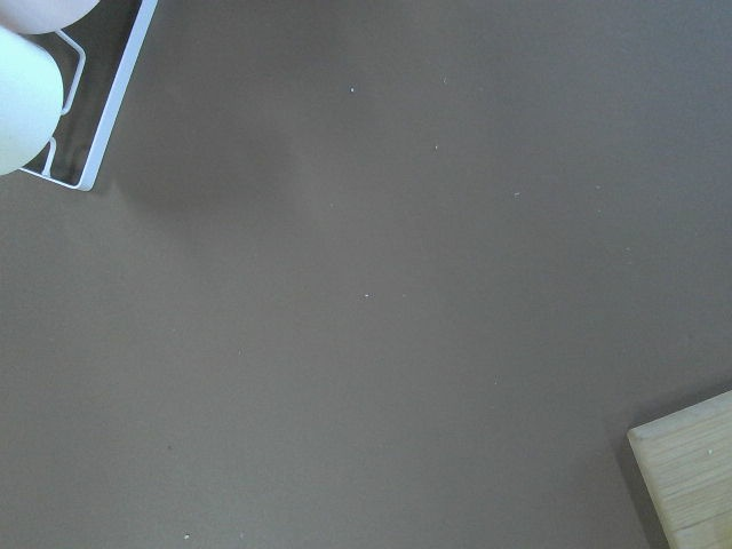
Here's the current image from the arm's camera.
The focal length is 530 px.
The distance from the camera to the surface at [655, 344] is 33.9 cm.
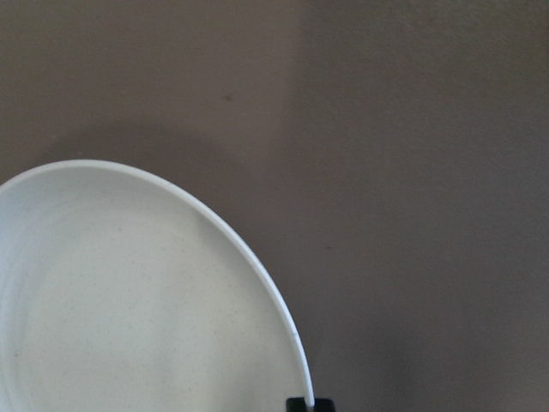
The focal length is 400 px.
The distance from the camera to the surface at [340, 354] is 17.8 cm.
